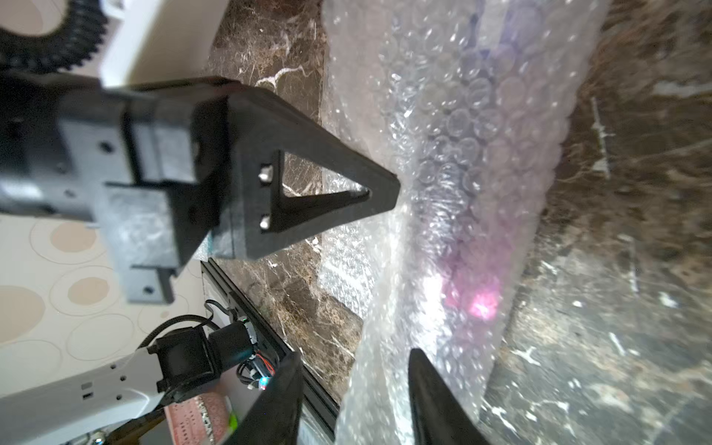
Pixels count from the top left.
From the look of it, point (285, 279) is 34.3cm from the camera.
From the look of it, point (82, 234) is 48.2cm from the camera.
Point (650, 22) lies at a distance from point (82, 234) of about 75.6cm.
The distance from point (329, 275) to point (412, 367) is 18.3cm.
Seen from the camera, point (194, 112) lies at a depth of 6.7cm.
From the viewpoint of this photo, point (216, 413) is 63.5cm away.
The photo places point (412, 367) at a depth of 8.8cm.
